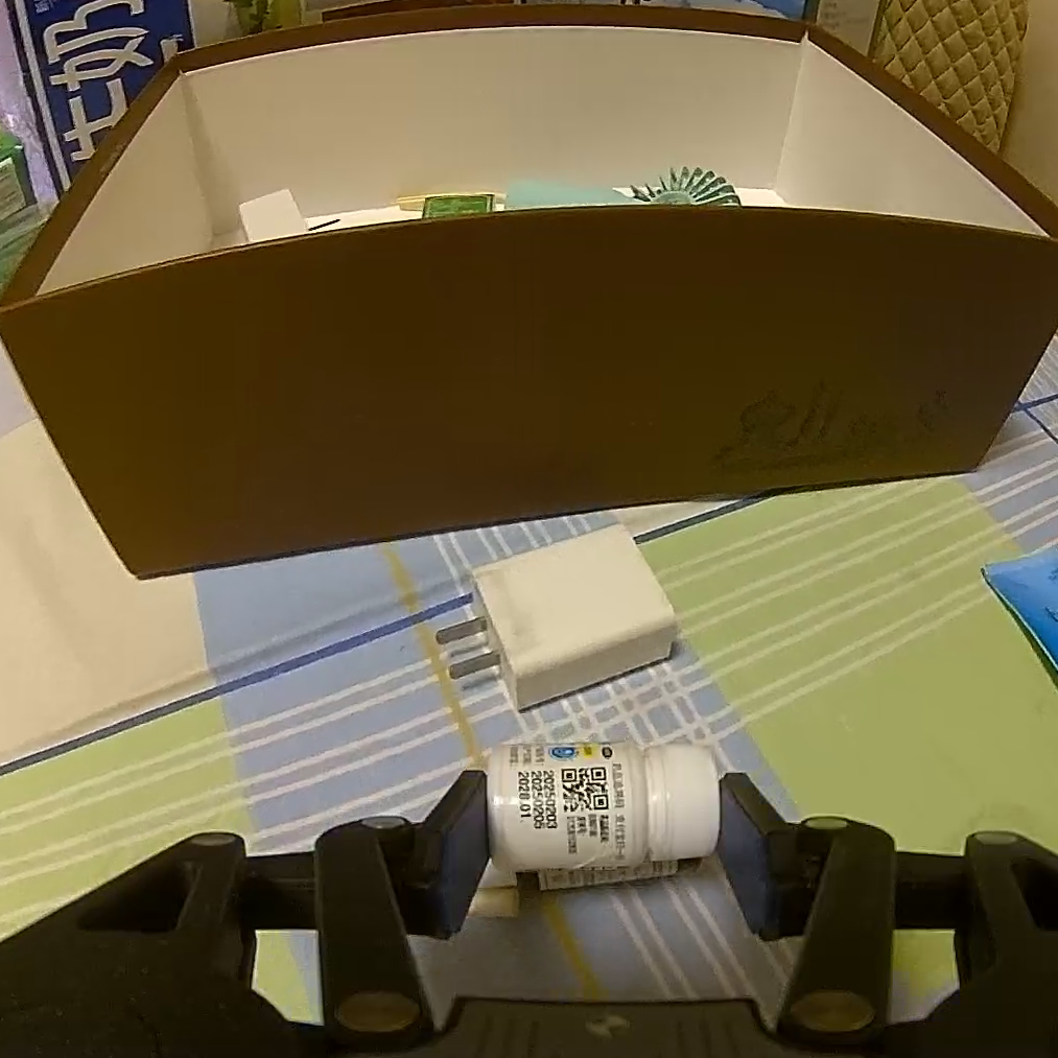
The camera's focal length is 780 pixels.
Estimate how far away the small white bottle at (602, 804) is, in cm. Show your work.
Physical size ~ 2.5 cm
Edges: (601, 743), (605, 869)
Apparent size = sqrt((605 - 601)**2 + (869 - 743)**2) = 126 px
Distance = focal length * physical size / apparent size = 780 * 2.5 / 126 = 15.5 cm
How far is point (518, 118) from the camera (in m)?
0.359
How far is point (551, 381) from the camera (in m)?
0.218
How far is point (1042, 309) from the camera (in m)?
0.229
